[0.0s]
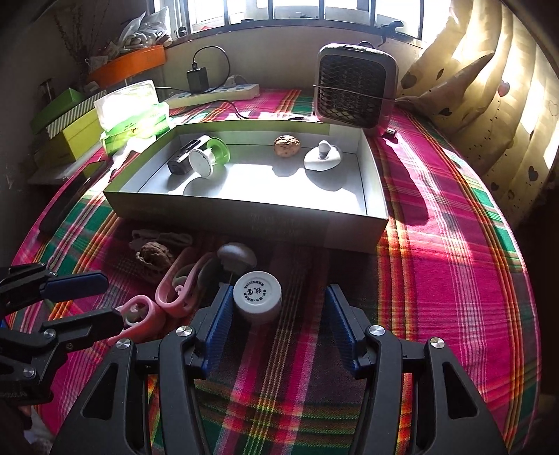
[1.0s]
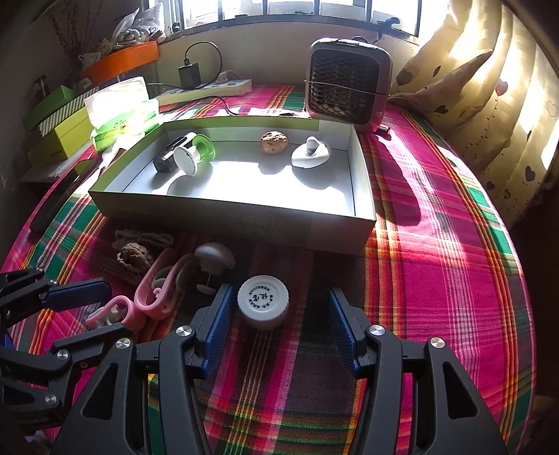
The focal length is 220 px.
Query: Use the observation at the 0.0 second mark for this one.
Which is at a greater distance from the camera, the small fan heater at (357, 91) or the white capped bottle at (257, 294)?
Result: The small fan heater
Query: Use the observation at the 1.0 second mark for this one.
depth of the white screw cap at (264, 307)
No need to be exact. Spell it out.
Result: Ten centimetres
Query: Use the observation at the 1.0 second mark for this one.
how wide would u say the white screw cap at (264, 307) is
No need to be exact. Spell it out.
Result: Three centimetres
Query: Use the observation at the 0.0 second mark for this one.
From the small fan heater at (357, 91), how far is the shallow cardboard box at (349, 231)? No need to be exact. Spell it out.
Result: Twenty-two centimetres
